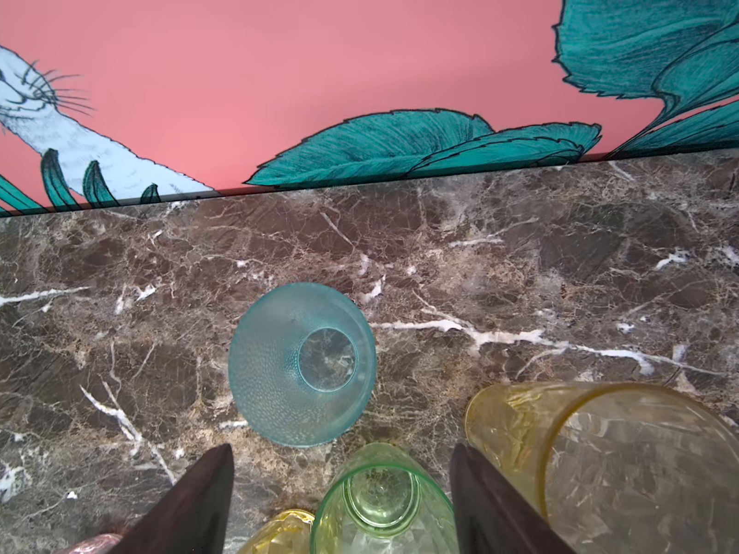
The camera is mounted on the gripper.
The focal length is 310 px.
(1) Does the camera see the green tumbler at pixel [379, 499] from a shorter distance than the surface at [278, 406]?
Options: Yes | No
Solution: No
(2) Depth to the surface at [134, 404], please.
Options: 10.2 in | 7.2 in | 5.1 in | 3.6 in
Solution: 10.2 in
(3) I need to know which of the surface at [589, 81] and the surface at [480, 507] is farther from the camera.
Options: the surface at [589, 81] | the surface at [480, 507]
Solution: the surface at [589, 81]
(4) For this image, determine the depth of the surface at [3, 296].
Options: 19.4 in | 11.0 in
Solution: 11.0 in
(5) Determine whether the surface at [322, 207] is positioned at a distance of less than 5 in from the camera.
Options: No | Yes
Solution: No
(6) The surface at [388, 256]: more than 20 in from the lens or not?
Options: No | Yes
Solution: No
